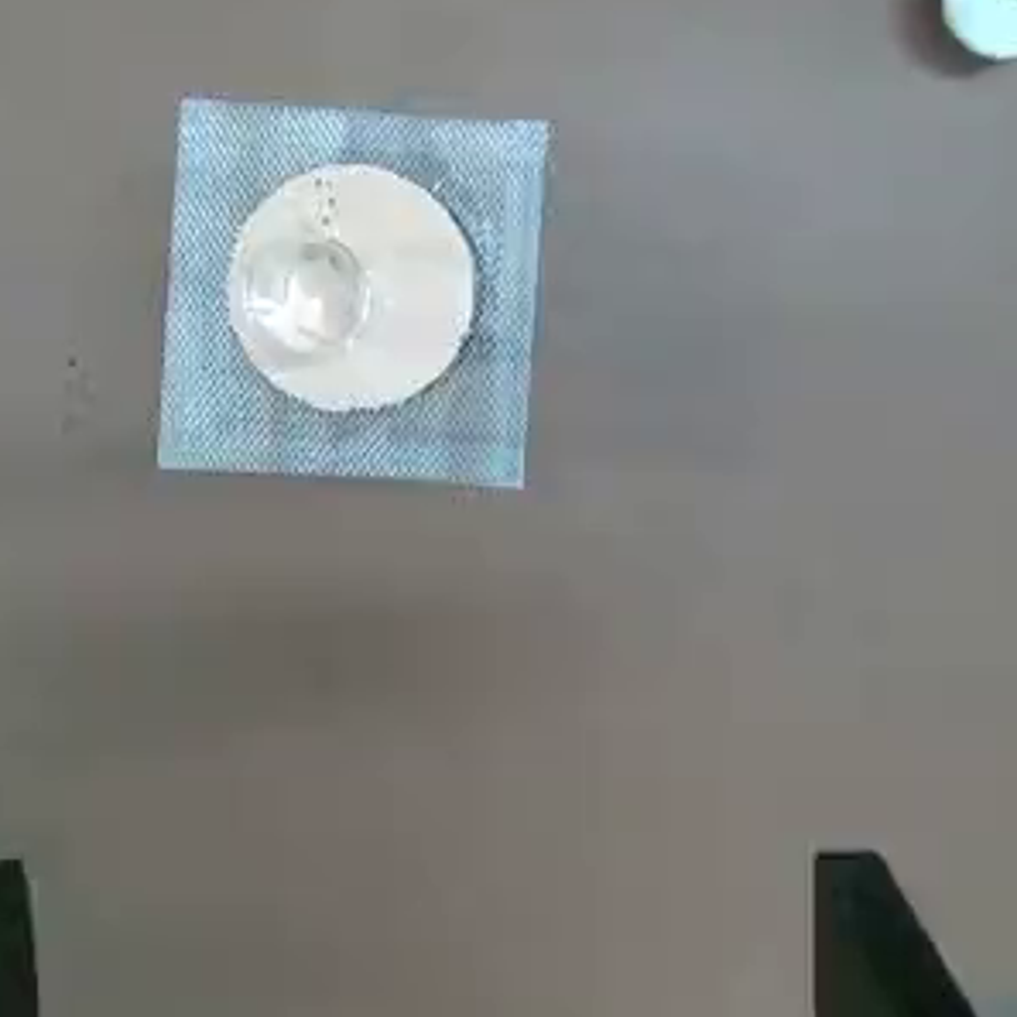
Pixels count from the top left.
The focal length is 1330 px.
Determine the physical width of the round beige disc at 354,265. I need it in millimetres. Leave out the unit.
83

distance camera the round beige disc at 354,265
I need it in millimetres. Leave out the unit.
446

